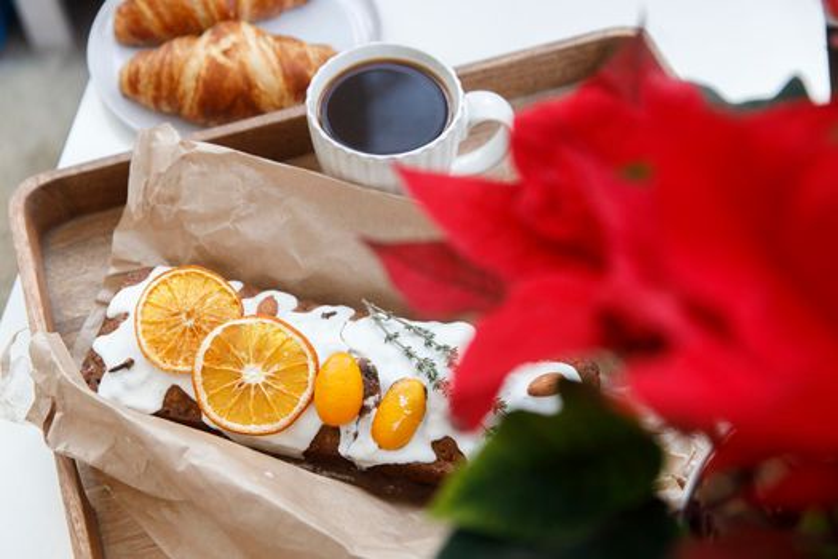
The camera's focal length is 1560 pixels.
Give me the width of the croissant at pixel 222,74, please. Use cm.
5.7
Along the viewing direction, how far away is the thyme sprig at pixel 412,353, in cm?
79.5
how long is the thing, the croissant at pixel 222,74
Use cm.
12.6
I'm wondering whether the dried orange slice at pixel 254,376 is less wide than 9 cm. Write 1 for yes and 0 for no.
1
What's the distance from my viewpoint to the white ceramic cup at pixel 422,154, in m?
0.778
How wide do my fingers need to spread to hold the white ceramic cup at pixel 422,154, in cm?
7.2
